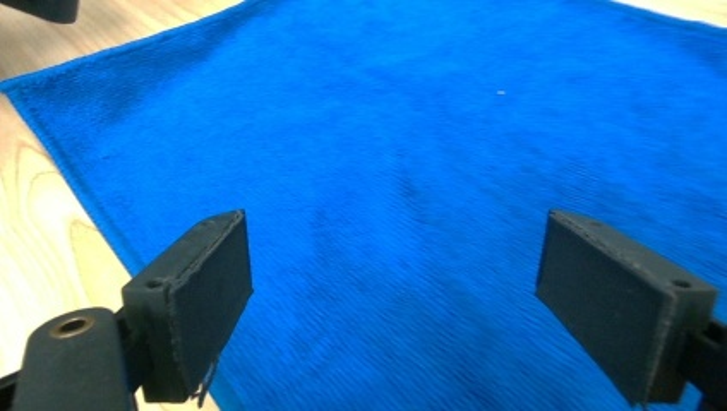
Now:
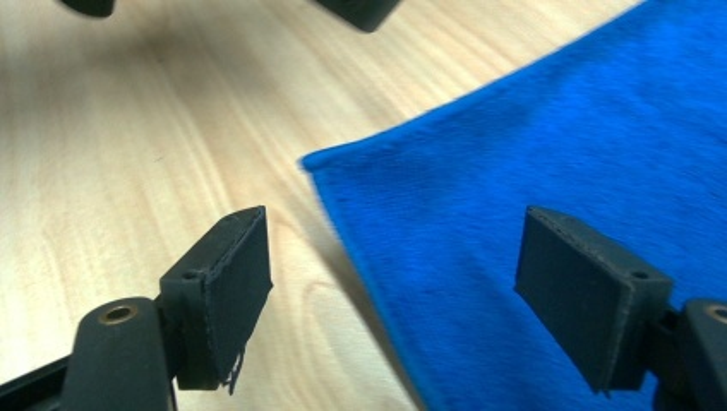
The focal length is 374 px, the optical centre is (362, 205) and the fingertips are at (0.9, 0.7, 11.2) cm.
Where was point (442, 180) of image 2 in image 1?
[125, 96]
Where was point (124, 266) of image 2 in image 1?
out of view
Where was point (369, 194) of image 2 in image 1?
[58, 106]
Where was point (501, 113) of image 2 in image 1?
[173, 52]
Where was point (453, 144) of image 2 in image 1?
[132, 72]
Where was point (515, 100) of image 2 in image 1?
[183, 43]
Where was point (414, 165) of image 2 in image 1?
[91, 84]
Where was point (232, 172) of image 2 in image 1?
out of view
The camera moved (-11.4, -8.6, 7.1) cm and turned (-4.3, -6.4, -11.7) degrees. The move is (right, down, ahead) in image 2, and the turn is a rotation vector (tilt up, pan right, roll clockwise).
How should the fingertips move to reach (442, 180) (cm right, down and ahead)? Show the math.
Match in image 1: (125, 96)
Lens distortion: small
Without the rotation = (125, 96) rotated by (4.3, 6.4, 11.7) degrees = (202, 32)
Disparity in x = 202 − 442 = -240 px
Pixels from centre = 202 − 362 = -160 px
Depth = (focal length × move right − pixels from centre × move ahead) / disparity = (374 × (-11.4) − (-160) × 7.1) / (-240) = (-4263.6 − (-1136)) / (-240) = -3127.6 / (-240) = 13.0 cm
Right of the camera = (x − centre x) × depth / focal length = (442 − 362) × 13.0 / 374 = 2.8 cm
Down from the camera = (y − centre y) × depth / focal length = (180 − 205) × 13.0 / 374 = -0.9 cm
Offset = (right, down, depth) − fingertips = (2.8, -0.9, 13.0) − (0.9, 0.7, 11.2) = (1.9, -1.6, 1.8) cm
Between the fingers? no
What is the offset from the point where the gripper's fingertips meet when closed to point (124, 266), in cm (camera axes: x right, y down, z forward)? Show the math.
Match in image 1: out of view, so can't triangulate
Depth by eye ≈ 13.3 cm
Right of the camera = (x − centre x) × depth / focal length = (124 − 362) × 13.3 / 374 = -8.5 cm
Down from the camera = (y − centre y) × depth / focal length = (266 − 205) × 13.3 / 374 = 2.2 cm
Offset = (right, down, depth) − fingertips = (-8.5, 2.2, 13.3) − (0.9, 0.7, 11.2) = (-9.4, 1.5, 2.1) cm
Between the fingers? no
